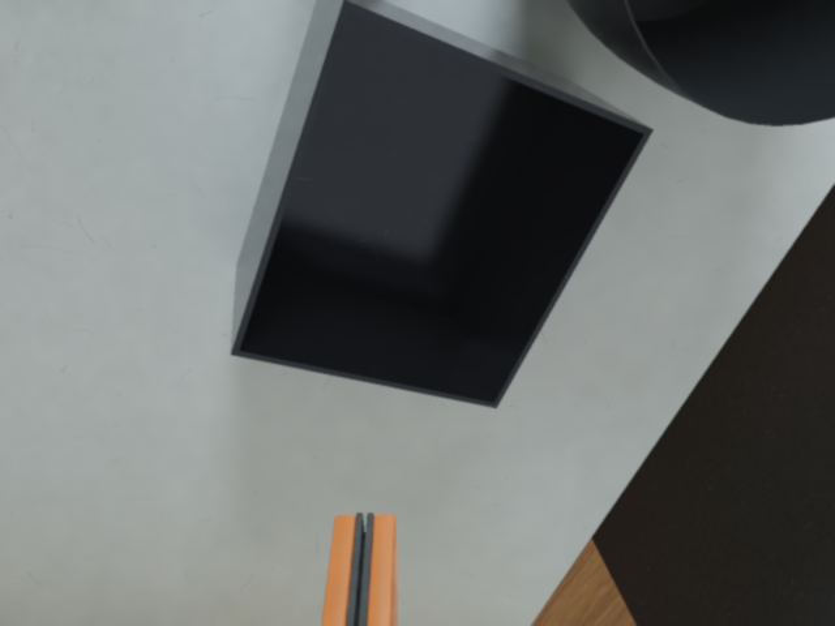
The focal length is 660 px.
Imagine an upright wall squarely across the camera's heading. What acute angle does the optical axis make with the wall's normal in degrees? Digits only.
56
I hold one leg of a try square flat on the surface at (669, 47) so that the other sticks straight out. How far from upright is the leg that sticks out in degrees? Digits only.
73
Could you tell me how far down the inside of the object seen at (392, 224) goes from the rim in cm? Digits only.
10
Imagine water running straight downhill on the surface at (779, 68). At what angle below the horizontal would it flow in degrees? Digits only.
84
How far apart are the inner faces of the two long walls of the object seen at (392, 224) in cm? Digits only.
16
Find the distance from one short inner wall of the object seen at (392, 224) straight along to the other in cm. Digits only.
18
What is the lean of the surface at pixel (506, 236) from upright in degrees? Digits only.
0
